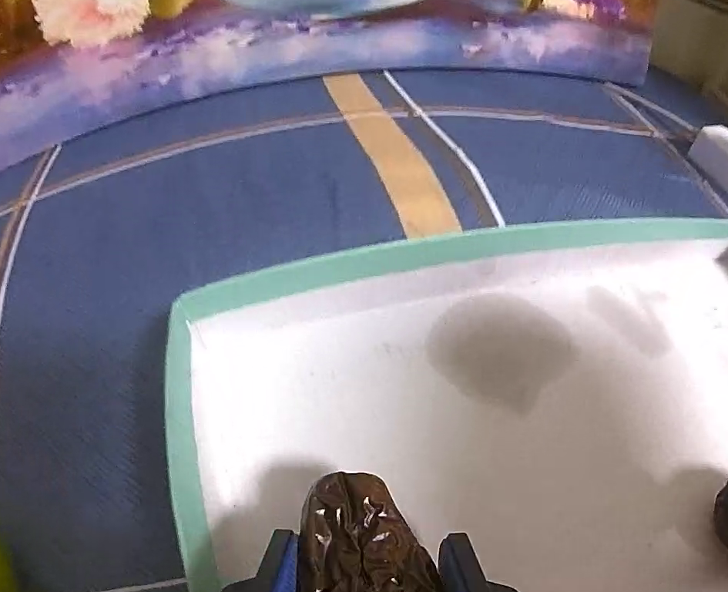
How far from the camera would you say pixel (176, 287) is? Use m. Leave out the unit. 0.183
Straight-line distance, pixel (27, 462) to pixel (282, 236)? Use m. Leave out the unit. 0.137
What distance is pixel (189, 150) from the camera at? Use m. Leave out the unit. 0.248
